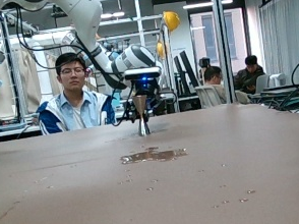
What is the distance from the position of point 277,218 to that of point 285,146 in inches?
13.33

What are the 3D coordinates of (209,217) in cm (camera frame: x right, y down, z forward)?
(5.9, 10.2, 37.1)

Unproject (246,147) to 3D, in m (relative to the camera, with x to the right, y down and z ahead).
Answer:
(0.180, 0.065, 0.715)

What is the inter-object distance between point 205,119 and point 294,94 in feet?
1.186

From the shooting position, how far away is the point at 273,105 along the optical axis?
4.767 feet

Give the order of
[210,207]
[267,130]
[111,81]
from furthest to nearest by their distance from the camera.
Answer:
[111,81] > [267,130] > [210,207]

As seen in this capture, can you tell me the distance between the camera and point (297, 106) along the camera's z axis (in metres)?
1.330

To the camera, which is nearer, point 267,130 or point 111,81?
point 267,130

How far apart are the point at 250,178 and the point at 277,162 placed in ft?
0.281

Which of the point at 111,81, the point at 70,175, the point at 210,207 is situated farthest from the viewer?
the point at 111,81

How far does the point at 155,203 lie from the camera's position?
0.452m

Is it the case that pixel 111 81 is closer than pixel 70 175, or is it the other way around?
pixel 70 175

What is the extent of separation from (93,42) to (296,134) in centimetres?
68.0

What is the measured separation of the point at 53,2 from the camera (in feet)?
3.969

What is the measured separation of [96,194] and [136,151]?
1.134 feet

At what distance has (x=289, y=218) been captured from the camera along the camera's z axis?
1.089ft

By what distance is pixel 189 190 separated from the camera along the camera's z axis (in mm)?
482

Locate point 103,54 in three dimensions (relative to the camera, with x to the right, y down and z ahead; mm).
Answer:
(-133, -166, 1189)

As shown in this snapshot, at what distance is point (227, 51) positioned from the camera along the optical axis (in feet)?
6.022

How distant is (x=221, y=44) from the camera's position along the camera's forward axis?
1.839 m

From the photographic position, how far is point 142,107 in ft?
3.595

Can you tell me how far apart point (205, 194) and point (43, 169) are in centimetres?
49.9
